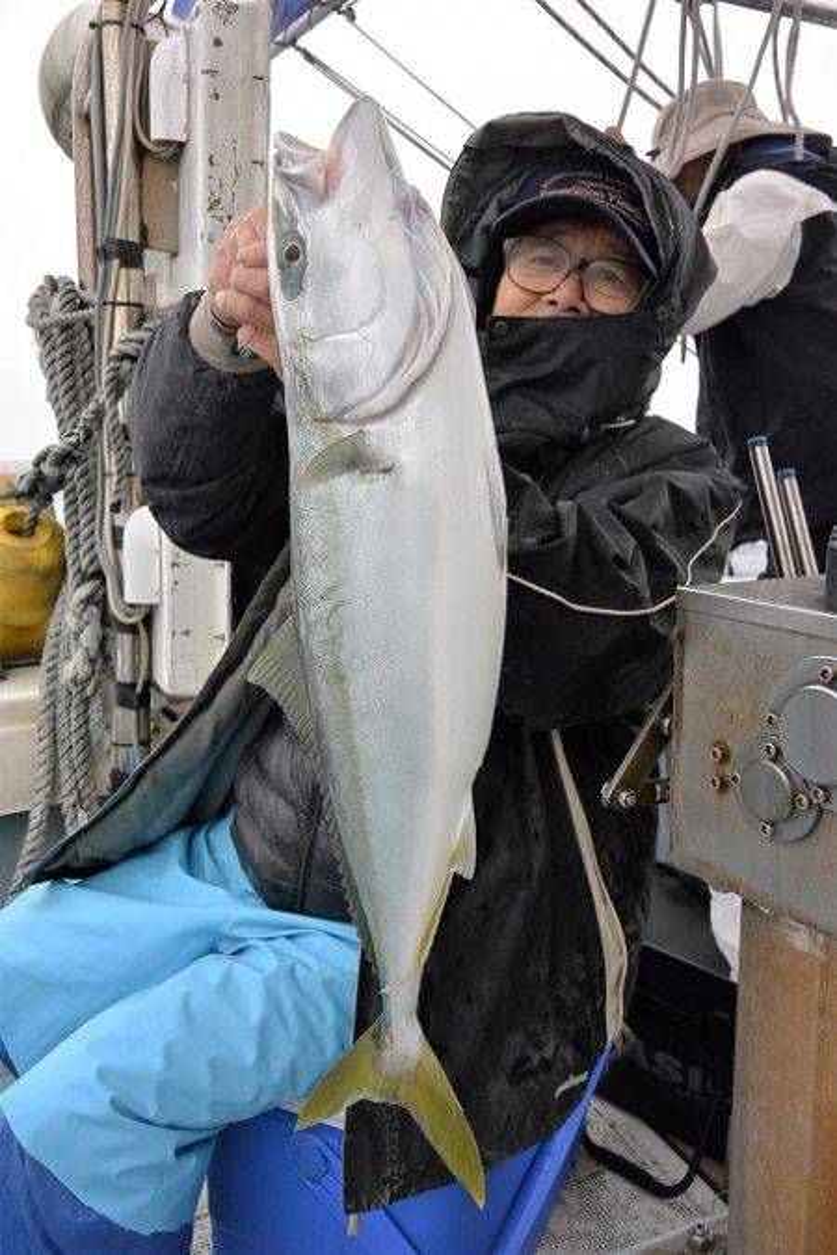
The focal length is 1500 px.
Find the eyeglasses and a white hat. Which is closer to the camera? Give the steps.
Eyeglasses: pixel (562, 263), depth ≈ 154.1 cm
White hat: pixel (713, 123), depth ≈ 234.5 cm
Compare the depths: 154.1 < 234.5
Answer: eyeglasses
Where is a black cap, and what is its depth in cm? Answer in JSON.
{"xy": [583, 201], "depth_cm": 150.4}
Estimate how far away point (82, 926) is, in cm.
158.2
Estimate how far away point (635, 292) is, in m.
1.54
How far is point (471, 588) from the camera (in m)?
1.10
